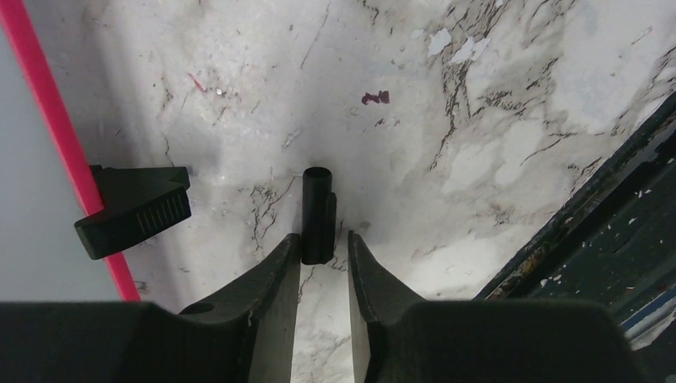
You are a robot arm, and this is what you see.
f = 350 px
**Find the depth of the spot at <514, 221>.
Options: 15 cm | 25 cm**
15 cm

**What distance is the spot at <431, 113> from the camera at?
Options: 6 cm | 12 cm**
12 cm

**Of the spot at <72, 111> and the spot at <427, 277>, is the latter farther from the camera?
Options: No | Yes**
Yes

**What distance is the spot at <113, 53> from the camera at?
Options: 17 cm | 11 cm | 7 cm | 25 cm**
11 cm

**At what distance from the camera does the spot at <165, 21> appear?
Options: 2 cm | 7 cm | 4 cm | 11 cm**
11 cm

